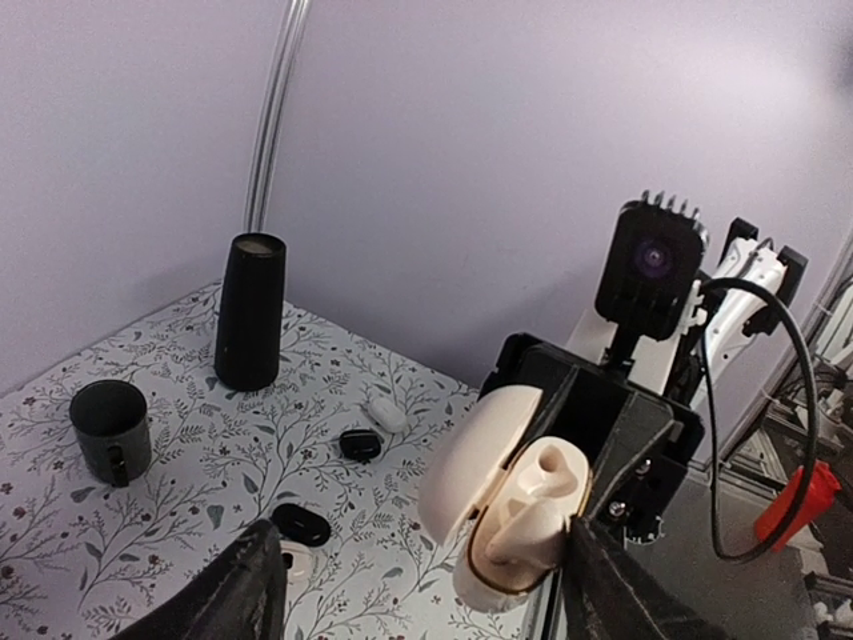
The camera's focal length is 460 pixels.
Query: camera to the earbud @ (533, 504) distance pls
A rough figure will do.
Result: About 10 centimetres
Query: From the wrist camera, does the earbud @ (533, 504) show up left or right of the gripper?
Result: Right
